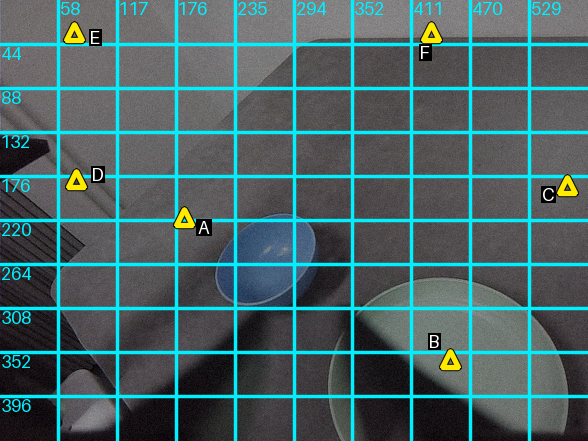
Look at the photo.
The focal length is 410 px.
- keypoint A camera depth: 72.0 cm
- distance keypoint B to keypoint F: 63.1 cm
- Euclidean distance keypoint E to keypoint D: 37.7 cm
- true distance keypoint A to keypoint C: 56.4 cm
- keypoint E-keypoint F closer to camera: keypoint F
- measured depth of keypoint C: 46.4 cm
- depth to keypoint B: 39.0 cm
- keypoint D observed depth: 113.8 cm
